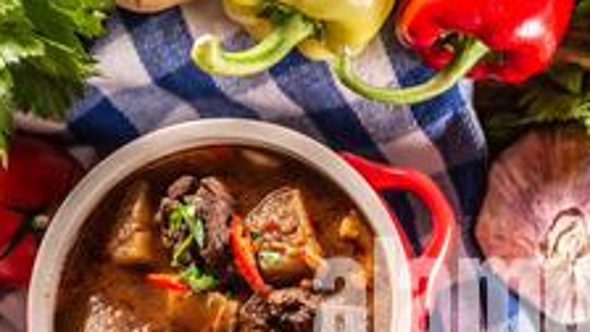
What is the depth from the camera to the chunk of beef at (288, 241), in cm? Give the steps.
Opposite edges: (267, 193), (298, 281)
Physical span across the line of sight ~ 2.6 cm
Span in the image = sqrt((298 - 267)**2 + (281 - 193)**2) = 93 px
Focal length ~ 1690 px
Distance from the camera = focal length * physical span / span in the image = 1690 * 2.6 / 93 = 47.2 cm
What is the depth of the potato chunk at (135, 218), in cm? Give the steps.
Opposite edges: (137, 181), (140, 265)
Physical span across the line of sight ~ 2.4 cm
Span in the image = sqrt((140 - 137)**2 + (265 - 181)**2) = 84 px
Distance from the camera = focal length * physical span / span in the image = 1690 * 2.4 / 84 = 48.3 cm
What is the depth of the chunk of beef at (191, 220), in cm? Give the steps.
Opposite edges: (202, 176), (202, 275)
Physical span across the line of sight ~ 2.8 cm
Span in the image = 275 - 176 = 99 px
Distance from the camera = focal length * physical span / span in the image = 1690 * 2.8 / 99 = 47.8 cm
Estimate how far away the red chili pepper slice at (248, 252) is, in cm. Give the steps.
Opposite edges: (234, 216), (266, 295)
Physical span across the line of sight ~ 2.4 cm
Span in the image = sqrt((266 - 234)**2 + (295 - 216)**2) = 85 px
Distance from the camera = focal length * physical span / span in the image = 1690 * 2.4 / 85 = 47.7 cm
